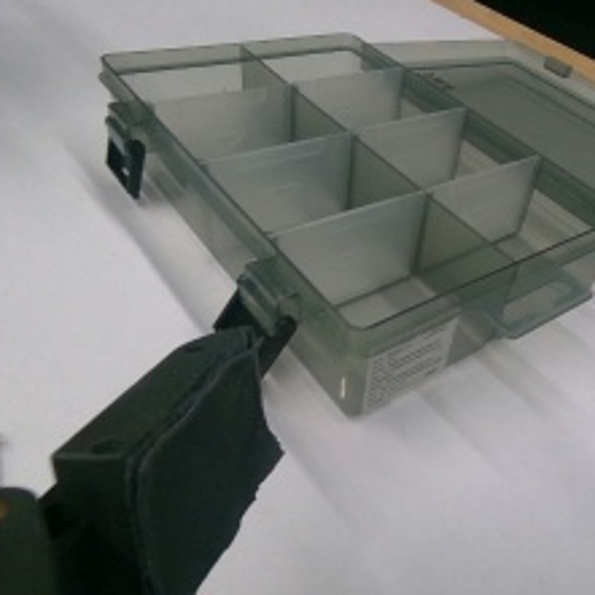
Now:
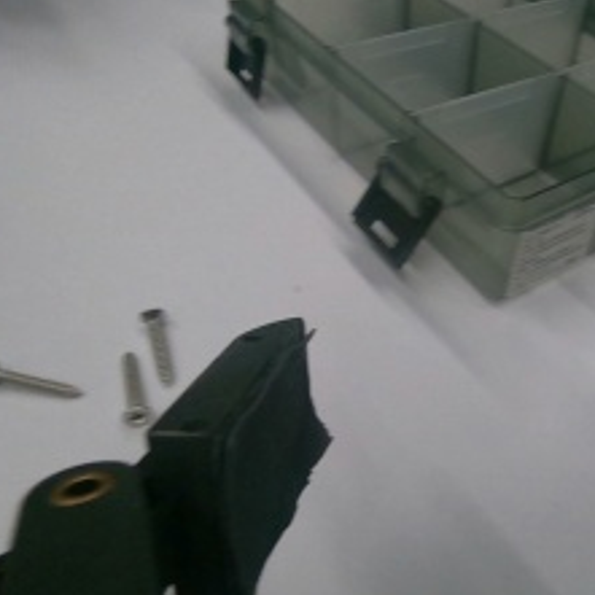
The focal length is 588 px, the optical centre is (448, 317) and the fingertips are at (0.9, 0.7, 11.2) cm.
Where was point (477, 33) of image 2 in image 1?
[354, 146]
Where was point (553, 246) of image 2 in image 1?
[406, 363]
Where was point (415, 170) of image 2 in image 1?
[271, 291]
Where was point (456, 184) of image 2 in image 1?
[309, 307]
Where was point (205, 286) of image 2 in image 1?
[50, 403]
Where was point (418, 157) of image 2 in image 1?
[275, 278]
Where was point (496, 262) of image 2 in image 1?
[357, 374]
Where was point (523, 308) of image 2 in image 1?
[381, 421]
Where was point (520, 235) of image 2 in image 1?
[368, 359]
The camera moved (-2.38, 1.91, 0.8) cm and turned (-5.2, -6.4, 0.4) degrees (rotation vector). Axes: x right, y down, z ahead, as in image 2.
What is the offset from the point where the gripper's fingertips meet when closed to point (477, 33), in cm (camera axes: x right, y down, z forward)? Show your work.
In image 1: (354, 146)
Lens distortion: small
Without the rotation = (354, 146) rotated by (5.2, 6.4, -0.4) degrees = (417, 89)
Shift in x = 417 - 477 = -60 px
Pixels from centre = 417 - 448 = -31 px
Depth = (focal length * move right - pixels from centre * move ahead) / shift = (588 * (-2.38) - (-31) * 0.8) / (-60) = (-1399.44 - (-24.8)) / (-60) = -1374.64 / (-60) = 22.9 cm
Right of the camera = (x - centre x) * depth / focal length = (477 - 448) * 22.9 / 588 = 1.1 cm
Down from the camera = (y - centre y) * depth / focal length = (33 - 317) * 22.9 / 588 = -11.1 cm
Offset = (right, down, depth) - fingertips = (1.1, -11.1, 22.9) - (0.9, 0.7, 11.2) = (0.2, -11.8, 11.7) cm
Between the fingers? no
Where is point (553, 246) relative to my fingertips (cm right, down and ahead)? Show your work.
In image 1: (406, 363)
Lens distortion: small
Without the rotation = (406, 363) rotated by (5.2, 6.4, -0.4) degrees = (472, 310)
Shift in x = 472 - 553 = -81 px
Pixels from centre = 472 - 448 = 24 px
Depth = (focal length * move right - pixels from centre * move ahead) / shift = (588 * (-2.38) - 24 * 0.8) / (-81) = (-1399.44 - 19.2) / (-81) = -1418.64 / (-81) = 17.5 cm
Right of the camera = (x - centre x) * depth / focal length = (553 - 448) * 17.5 / 588 = 3.1 cm
Down from the camera = (y - centre y) * depth / focal length = (246 - 317) * 17.5 / 588 = -2.1 cm
Offset = (right, down, depth) - fingertips = (3.1, -2.1, 17.5) - (0.9, 0.7, 11.2) = (2.2, -2.8, 6.3) cm
Between the fingers? no
